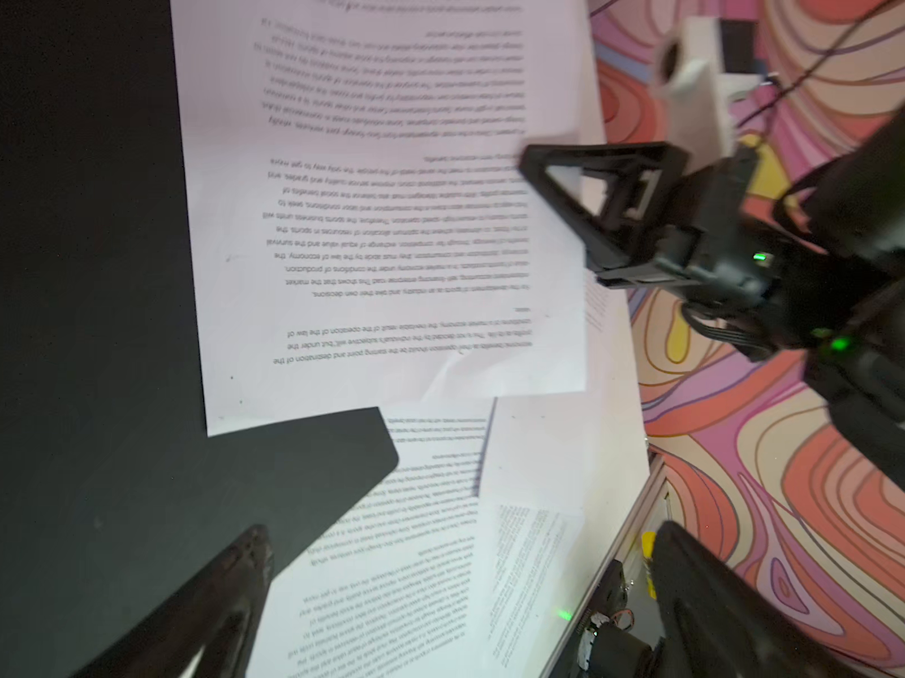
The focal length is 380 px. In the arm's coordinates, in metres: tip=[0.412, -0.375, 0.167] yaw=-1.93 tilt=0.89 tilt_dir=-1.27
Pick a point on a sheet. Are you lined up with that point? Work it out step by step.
Sheet: pixel (386, 264)
Going straight down, the gripper lands at: (257, 443)
Offset right in the picture: about 0.072 m
Offset up in the picture: about 0.096 m
Picture right, in the arm's axes = (cos(yaw), sin(yaw)) = (cos(-1.93), sin(-1.93)) = (-0.352, -0.936)
Picture up, in the arm's axes = (-sin(yaw), cos(yaw)) = (0.936, -0.352)
Move = offset right * picture right + offset up * picture up = 0.072 * (-0.352, -0.936) + 0.096 * (0.936, -0.352) = (0.065, -0.101) m
Goal = tip + move = (0.412, -0.375) + (0.065, -0.101) = (0.477, -0.476) m
Length of the move = sqrt(0.065^2 + (-0.101)^2) = 0.120 m
Lined up (within 0.02 m)? 0.120 >= 0.02, so no
